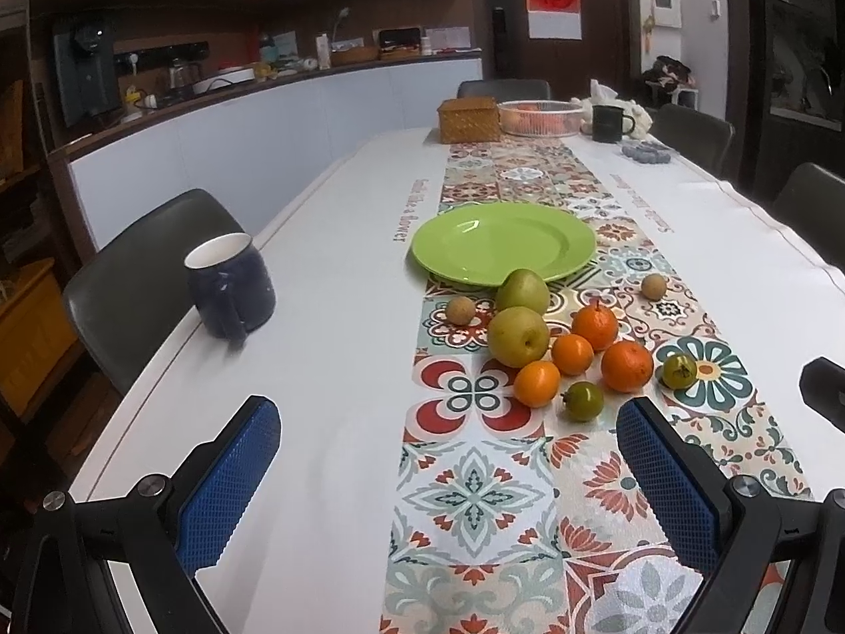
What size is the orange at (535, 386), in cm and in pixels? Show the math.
Actual size ≈ 3.5 cm
Edge pixels: (529, 406), (544, 360)
Apparent size = √((544 - 529)² + (406 - 360)²) = 48 px
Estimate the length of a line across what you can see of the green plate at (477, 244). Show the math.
Actual size ≈ 21.9 cm
Edge pixels: (412, 252), (593, 235)
Apparent size = √((593 - 412)² + (252 - 235)²) = 182 px
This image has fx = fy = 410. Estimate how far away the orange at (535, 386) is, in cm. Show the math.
Depth = focal length · actual size / apparent size = 410 · 3.5 / 48 = 29.9 cm
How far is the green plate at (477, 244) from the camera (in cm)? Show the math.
Depth = focal length · actual size / apparent size = 410 · 21.9 / 182 = 49.3 cm
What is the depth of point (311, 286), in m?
0.467
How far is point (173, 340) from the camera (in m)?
0.386
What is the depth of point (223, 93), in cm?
116.6
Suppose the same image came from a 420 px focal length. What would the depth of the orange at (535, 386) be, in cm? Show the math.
Depth = focal length · actual size / apparent size = 420 · 3.5 / 48 = 30.6 cm
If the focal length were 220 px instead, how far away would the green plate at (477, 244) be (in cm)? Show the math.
Depth = focal length · actual size / apparent size = 220 · 21.9 / 182 = 26.5 cm
